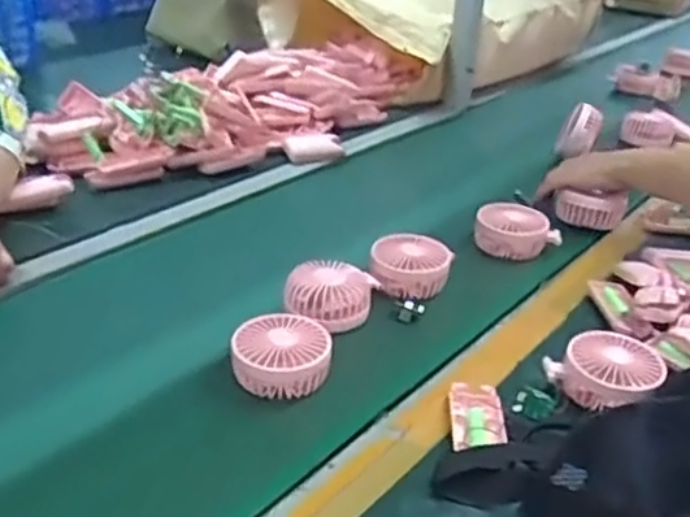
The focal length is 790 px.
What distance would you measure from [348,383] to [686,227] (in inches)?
21.14

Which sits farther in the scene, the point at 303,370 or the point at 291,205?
the point at 291,205

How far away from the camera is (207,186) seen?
1.067m

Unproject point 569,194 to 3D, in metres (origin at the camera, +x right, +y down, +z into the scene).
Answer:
(0.285, -0.079, 0.989)

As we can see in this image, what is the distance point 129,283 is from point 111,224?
0.338 feet

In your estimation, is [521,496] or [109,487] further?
[109,487]

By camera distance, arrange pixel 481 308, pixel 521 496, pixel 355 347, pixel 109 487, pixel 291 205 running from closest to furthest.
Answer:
pixel 521 496 → pixel 109 487 → pixel 355 347 → pixel 481 308 → pixel 291 205

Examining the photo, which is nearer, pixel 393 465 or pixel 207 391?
pixel 393 465

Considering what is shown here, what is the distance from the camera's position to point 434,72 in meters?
1.334

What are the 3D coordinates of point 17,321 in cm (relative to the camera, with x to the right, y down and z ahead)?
(-32.6, 6.5, 80.4)

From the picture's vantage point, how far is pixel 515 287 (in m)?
0.902

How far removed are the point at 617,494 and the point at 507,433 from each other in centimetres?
12.9

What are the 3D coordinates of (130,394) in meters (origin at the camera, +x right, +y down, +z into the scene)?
(-0.229, 0.147, 0.847)

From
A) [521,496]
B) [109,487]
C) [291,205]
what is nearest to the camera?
[521,496]

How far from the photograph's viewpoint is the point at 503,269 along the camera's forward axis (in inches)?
36.33

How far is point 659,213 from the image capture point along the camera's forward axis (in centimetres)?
101.0

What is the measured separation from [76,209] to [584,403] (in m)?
0.654

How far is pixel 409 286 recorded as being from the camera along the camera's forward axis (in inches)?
32.93

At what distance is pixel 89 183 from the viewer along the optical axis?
1.041 metres

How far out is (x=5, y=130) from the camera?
953 millimetres

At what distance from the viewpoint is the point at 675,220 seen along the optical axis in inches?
39.68

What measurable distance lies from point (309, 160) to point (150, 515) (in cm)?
62.4

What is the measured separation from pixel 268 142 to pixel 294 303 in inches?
17.77
